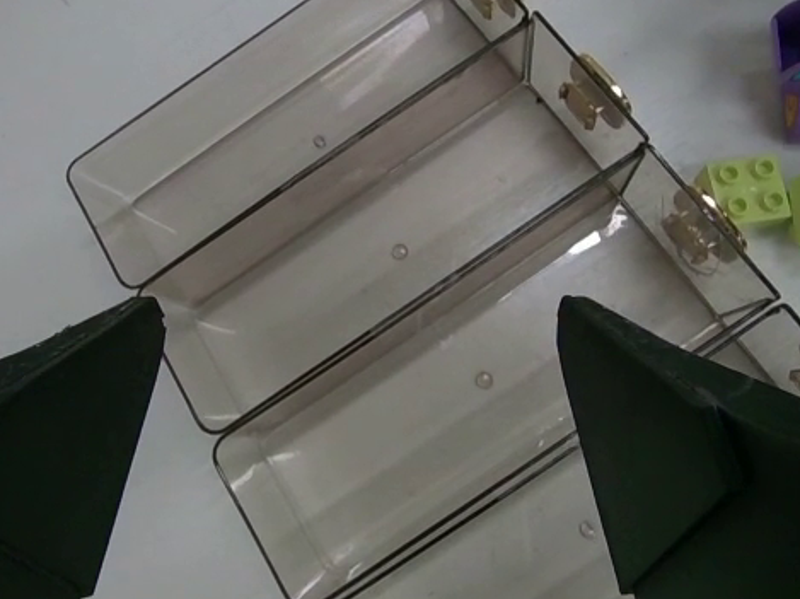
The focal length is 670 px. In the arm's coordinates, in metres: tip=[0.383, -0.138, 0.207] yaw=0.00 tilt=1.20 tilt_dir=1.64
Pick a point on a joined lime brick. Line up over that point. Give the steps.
Joined lime brick: pixel (744, 186)
Spot straight below the gripper: (439, 385)
Error right in the picture ~ 0.148 m
Error up in the picture ~ 0.084 m
Picture right, in the arm's axes = (cos(yaw), sin(yaw)) = (cos(0.00), sin(0.00)) = (1.000, 0.000)
Picture up, in the arm's axes = (-sin(yaw), cos(yaw)) = (0.000, 1.000)
Move = error right * picture right + error up * picture up = 0.148 * (1.000, 0.000) + 0.084 * (0.000, 1.000) = (0.148, 0.084) m
New position = tip + move = (0.383, -0.138) + (0.148, 0.084) = (0.531, -0.054) m
Distance to move = sqrt(0.148**2 + 0.084**2) = 0.170 m
Lined up to begin with (within 0.02 m)? 0.170 >= 0.02, so no
